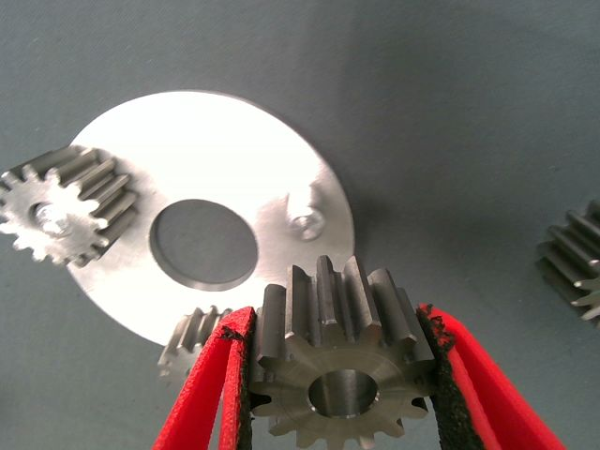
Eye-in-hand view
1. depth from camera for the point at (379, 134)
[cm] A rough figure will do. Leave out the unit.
15
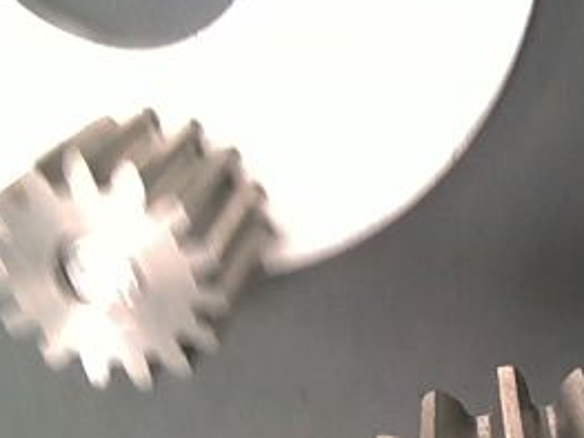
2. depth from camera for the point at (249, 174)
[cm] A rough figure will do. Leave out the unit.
16
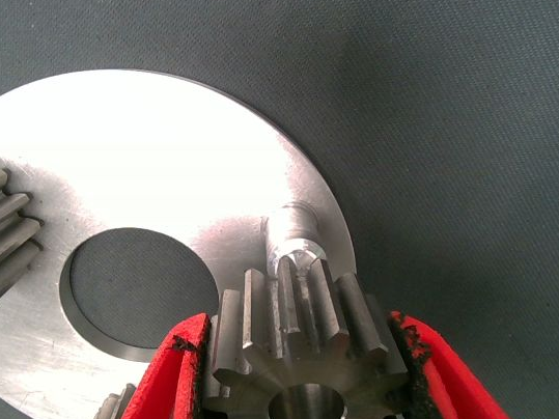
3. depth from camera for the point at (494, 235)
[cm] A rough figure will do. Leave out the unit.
13
